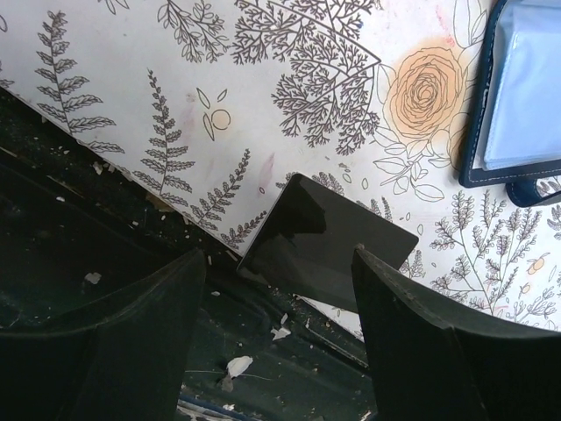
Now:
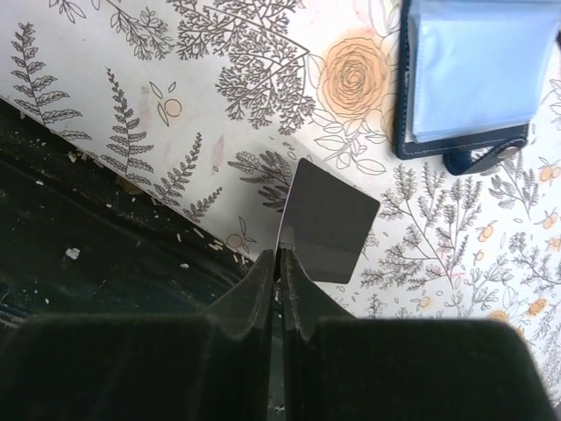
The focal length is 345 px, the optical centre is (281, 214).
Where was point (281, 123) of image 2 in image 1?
[340, 141]
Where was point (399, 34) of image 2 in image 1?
[481, 45]
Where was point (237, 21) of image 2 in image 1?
[305, 21]
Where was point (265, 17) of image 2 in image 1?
[336, 17]
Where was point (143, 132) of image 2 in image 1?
[184, 146]
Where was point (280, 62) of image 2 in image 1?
[346, 72]
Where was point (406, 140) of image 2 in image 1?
[473, 166]
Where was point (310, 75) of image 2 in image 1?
[378, 89]
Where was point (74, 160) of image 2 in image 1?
[99, 172]
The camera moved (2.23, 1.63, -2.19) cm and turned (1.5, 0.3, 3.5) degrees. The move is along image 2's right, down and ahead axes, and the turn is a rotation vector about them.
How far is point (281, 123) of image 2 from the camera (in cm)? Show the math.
Same point in image 1: (340, 141)
Lens distortion: small
With the camera's turn undone = (340, 141) rotated by (-1.5, -0.3, -3.5) degrees = (334, 147)
Disparity in x = 334 − 281 = 53 px
Pixels from centre = 334 − 281 = 53 px
Depth = (focal length × move right − pixels from centre × move ahead) ÷ disparity = (345 × 2.23 − 53 × (-2.19)) ÷ 53 = (769.35 − (-116.07)) ÷ 53 = 885.42 ÷ 53 = 16.7 cm
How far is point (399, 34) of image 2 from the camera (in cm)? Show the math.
Same point in image 1: (481, 45)
Lens distortion: small
With the camera's turn undone = (481, 45) rotated by (-1.5, -0.3, -3.5) degrees = (466, 45)
Disparity in x = 466 − 399 = 67 px
Pixels from centre = 466 − 281 = 185 px
Depth = (focal length × move right − pixels from centre × move ahead) ÷ disparity = (345 × 2.23 − 185 × (-2.19)) ÷ 67 = (769.35 − (-405.15)) ÷ 67 = 1174.5 ÷ 67 = 17.5 cm
